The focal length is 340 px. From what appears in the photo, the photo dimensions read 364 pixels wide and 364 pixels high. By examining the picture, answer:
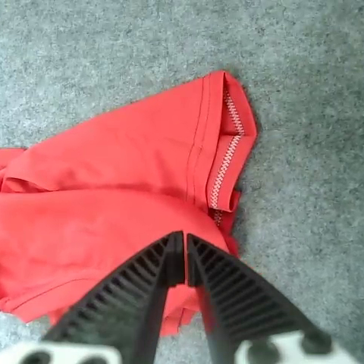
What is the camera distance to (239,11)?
254 mm

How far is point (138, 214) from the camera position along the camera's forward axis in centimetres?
24.1

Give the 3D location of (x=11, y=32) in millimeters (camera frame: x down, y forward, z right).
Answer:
(-124, 294, -142)

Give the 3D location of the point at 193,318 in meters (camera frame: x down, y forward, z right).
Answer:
(0.106, 0.268, 0.009)

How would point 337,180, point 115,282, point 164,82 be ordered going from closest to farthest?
point 115,282 → point 337,180 → point 164,82

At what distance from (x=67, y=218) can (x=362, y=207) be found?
0.702 ft

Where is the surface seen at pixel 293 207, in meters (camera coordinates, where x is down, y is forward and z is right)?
(0.019, 0.250, 0.083)

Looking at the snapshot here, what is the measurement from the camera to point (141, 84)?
0.891 ft

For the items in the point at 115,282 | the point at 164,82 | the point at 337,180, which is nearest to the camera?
the point at 115,282

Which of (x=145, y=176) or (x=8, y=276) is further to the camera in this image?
(x=8, y=276)

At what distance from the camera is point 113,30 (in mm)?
275

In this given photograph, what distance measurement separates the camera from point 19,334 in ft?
0.988

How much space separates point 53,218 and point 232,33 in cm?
19.1

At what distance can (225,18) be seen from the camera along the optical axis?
0.257m

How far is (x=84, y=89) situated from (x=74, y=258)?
0.436 ft

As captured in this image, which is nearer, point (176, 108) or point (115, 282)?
point (115, 282)

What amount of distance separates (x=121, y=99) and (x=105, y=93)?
1.3 centimetres

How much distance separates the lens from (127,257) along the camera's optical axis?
243 millimetres

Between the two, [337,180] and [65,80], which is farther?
[65,80]

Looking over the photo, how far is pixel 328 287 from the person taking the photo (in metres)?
0.246

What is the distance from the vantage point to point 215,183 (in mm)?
238

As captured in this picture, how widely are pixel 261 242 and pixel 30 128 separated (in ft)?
0.688

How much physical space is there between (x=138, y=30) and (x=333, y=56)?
14.8 cm
